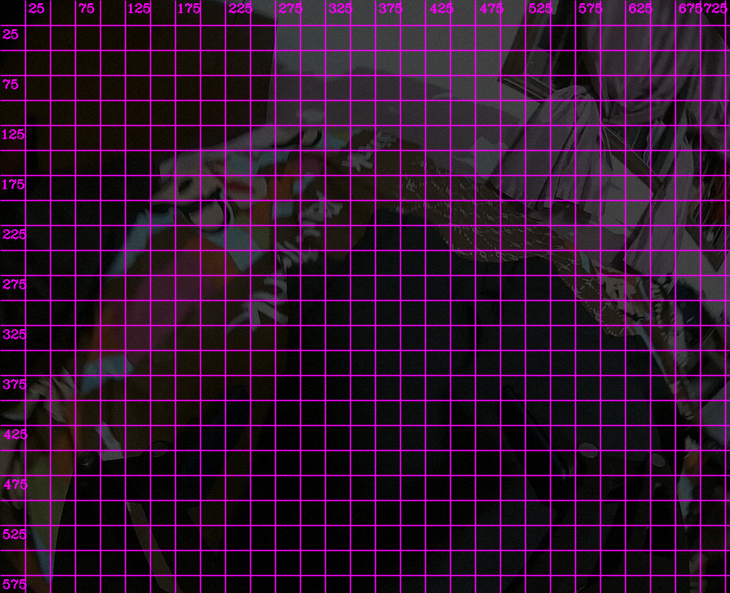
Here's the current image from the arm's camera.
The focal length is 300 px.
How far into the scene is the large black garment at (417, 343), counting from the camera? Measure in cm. 15.6
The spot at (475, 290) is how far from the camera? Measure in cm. 19.2
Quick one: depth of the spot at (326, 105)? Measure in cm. 99.4
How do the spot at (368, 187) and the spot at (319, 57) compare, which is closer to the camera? spot at (368, 187)
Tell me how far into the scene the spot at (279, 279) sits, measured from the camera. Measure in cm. 37.0
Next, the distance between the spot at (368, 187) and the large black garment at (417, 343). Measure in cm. 55.5
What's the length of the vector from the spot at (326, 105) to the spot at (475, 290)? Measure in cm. 113.2
